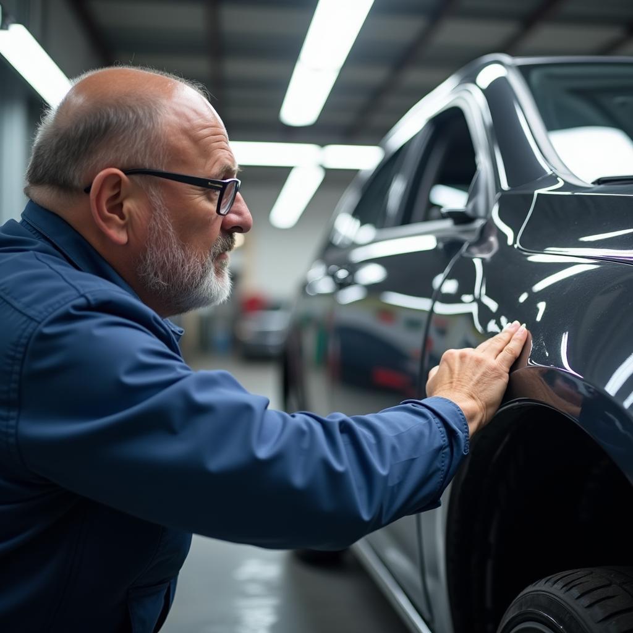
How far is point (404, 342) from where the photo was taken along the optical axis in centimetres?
163

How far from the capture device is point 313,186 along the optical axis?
13.6 meters

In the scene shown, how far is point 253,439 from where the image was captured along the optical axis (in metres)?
0.87

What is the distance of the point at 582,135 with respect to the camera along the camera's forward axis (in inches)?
61.9

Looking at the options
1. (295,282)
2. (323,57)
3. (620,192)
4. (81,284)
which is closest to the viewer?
(81,284)

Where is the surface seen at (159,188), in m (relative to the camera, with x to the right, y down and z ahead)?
(-0.25, -0.20, 1.11)

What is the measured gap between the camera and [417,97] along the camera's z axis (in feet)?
32.8

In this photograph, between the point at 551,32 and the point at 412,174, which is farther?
the point at 551,32

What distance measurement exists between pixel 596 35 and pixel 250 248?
994 cm

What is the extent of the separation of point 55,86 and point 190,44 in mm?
3380

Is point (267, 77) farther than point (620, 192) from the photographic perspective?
Yes

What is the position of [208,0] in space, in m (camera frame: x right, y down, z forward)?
(-0.97, -2.83, 6.33)

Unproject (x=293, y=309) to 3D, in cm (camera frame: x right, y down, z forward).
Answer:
(-11, -3, 333)

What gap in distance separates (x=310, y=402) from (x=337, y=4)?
358 centimetres

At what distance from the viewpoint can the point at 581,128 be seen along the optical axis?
62.8 inches

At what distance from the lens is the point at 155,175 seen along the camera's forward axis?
110 centimetres

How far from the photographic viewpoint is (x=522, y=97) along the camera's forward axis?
1571 mm

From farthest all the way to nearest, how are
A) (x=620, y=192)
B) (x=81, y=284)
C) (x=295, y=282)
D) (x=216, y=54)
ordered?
(x=295, y=282)
(x=216, y=54)
(x=620, y=192)
(x=81, y=284)

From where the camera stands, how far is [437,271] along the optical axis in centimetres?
156

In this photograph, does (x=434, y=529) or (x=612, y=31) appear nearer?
(x=434, y=529)

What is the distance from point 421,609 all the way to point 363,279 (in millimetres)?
969

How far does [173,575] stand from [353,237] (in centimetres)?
181

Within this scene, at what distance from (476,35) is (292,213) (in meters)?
9.08
